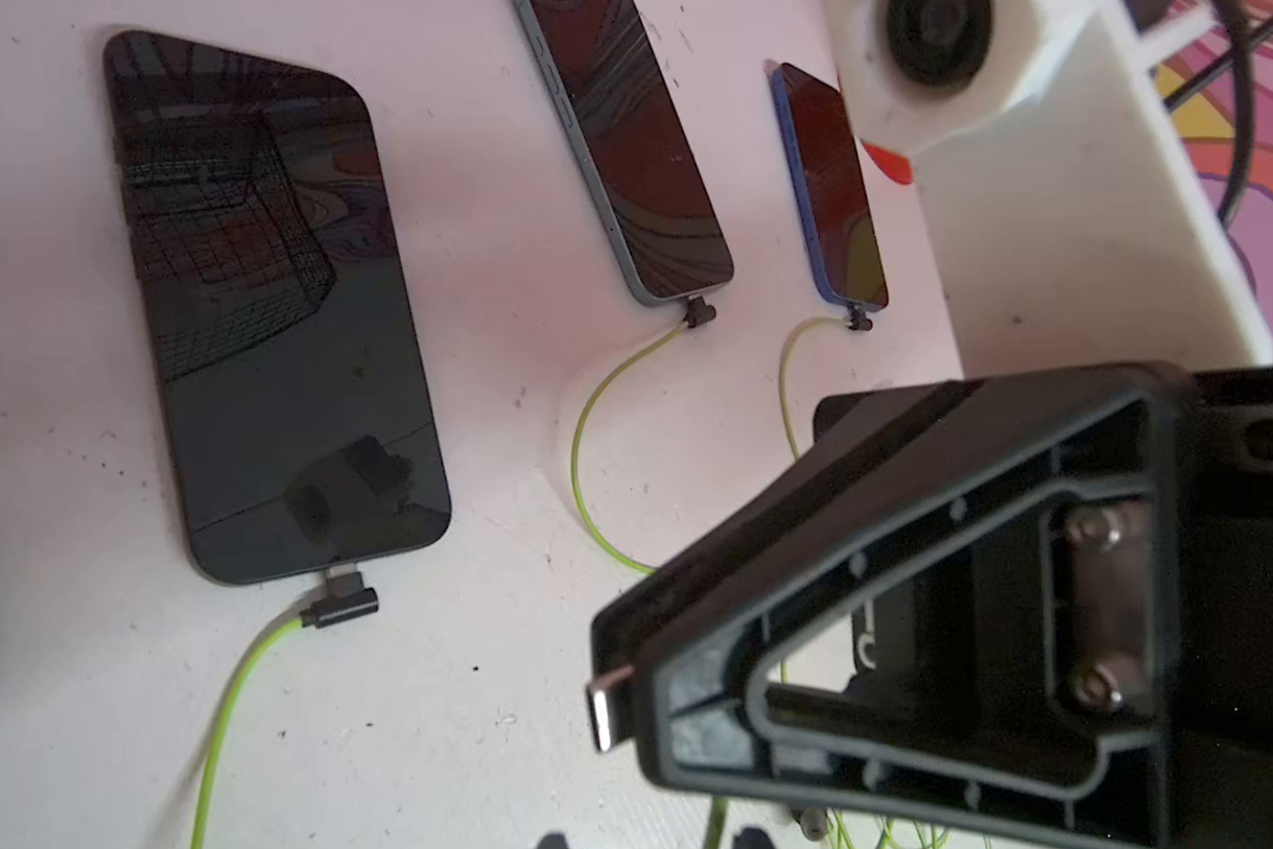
Query: Does the phones @ <282, 320> measure wider than 17 cm across?
Result: No.
Query: length the phones @ <282, 320> please
Use cm. Answer in a sentence.
Result: Measured end to end, the phones @ <282, 320> is approximately 15.0 cm.
Query: So how far away from us is the phones @ <282, 320> in this picture (cm)? Answer in a sentence.
Result: The camera sees the phones @ <282, 320> at a depth of 20.4 cm.
